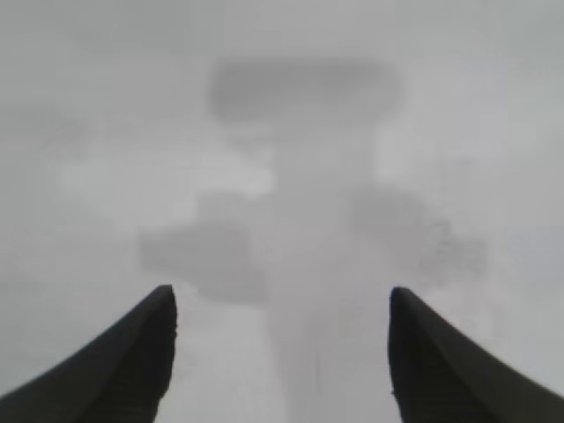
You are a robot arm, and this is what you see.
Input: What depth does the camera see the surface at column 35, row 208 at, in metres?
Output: Around 0.209 metres.
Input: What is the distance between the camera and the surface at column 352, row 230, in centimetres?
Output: Around 20.5 centimetres.
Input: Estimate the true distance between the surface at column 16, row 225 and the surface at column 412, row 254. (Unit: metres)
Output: Around 0.183 metres.
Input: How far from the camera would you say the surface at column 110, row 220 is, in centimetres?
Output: Around 20.6 centimetres.
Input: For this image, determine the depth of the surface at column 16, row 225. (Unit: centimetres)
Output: Around 21.1 centimetres.
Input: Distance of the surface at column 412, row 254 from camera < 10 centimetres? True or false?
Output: False.
